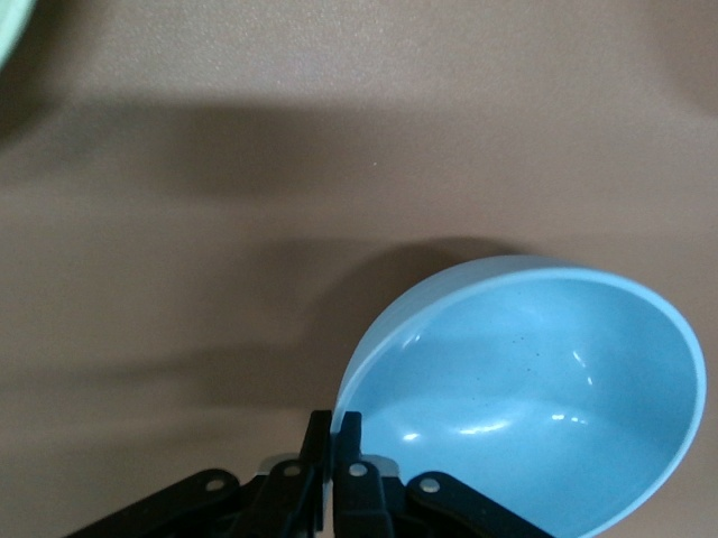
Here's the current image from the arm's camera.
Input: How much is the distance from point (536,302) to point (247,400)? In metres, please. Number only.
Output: 0.126
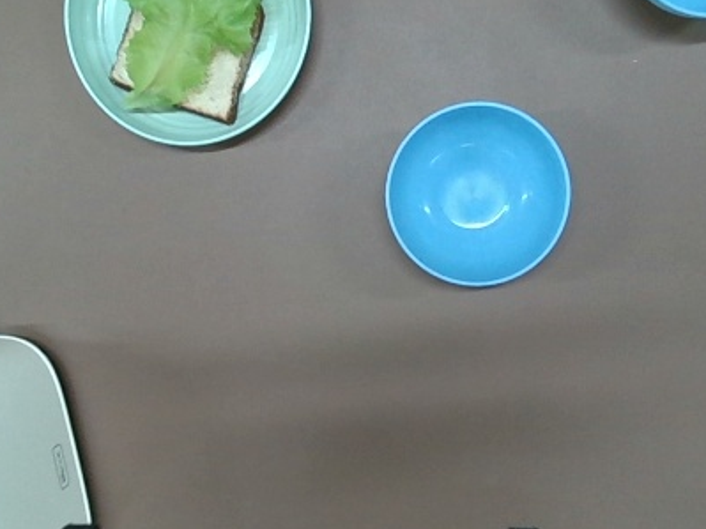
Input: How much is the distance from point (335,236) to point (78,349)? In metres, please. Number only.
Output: 0.248
